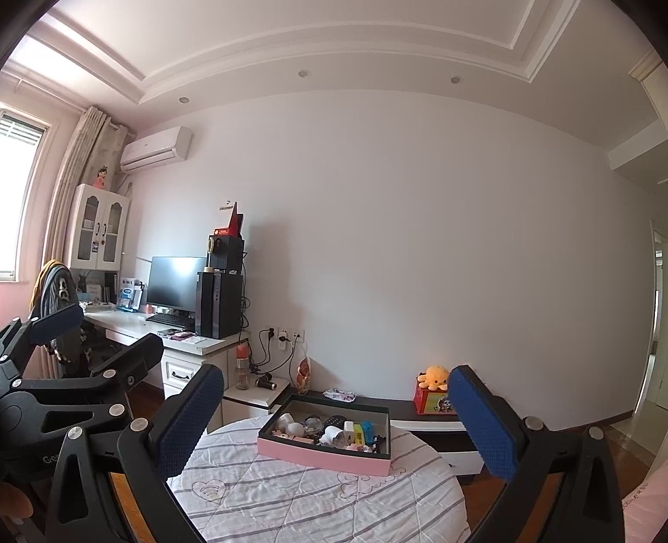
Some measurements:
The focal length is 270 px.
Input: Estimate the distance between the camera and the point at (452, 345).
Output: 1.51 metres or so.
Input: Are the camera and the point at (229, 242) separated by more than 2.4 metres? (yes/no)
Output: No.
Input: Is the point at (133, 246) farther from the camera than the point at (501, 299), or is it the other way around?
Output: I think the point at (133, 246).
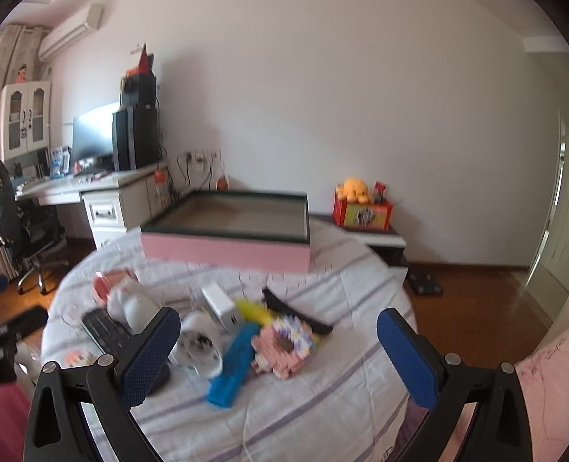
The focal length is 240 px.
Input: Estimate the distance between the camera and the point at (270, 183).
Output: 1.47 metres or so.
Input: Are the camera and the point at (77, 293) separated by more than 0.1 metres? (yes/no)
Output: Yes.
Input: Is the point at (97, 244) farther from the camera than the point at (243, 177), or is it the other way around?
Output: I think the point at (243, 177).
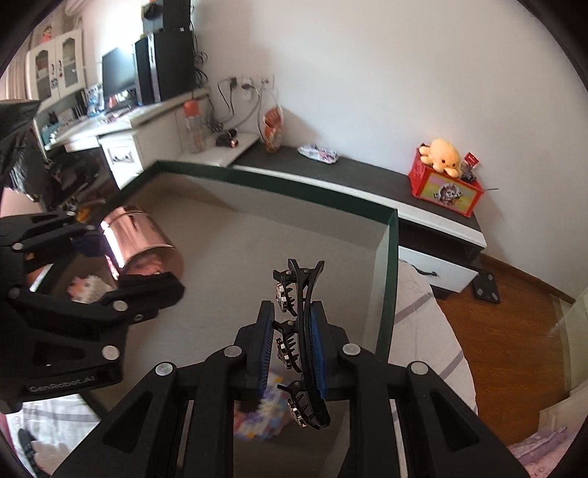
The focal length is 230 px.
Input: Estimate the distance between the camera and the point at (204, 128).
Output: 0.93 metres or so.
Input: Are the camera and the point at (173, 205) separated by more than 0.6 metres? (yes/no)
Output: No.
Input: Is the point at (430, 242) farther from the camera than the point at (278, 228), or is it the other way around?
Output: I think the point at (430, 242).
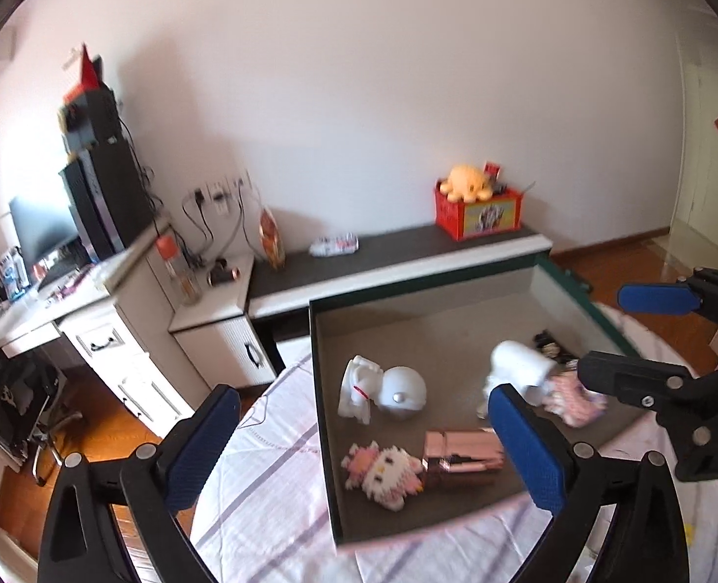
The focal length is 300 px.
Input: Estimate the distance between the camera and the point at (461, 235).
Output: 1.13 metres or so.
Input: Are the camera and the point at (303, 259) separated by more than 2 metres? (yes/no)
Output: No.
Input: Is the point at (436, 184) farther from the camera than the point at (389, 278), or is it the other way around?
Output: I think the point at (436, 184).
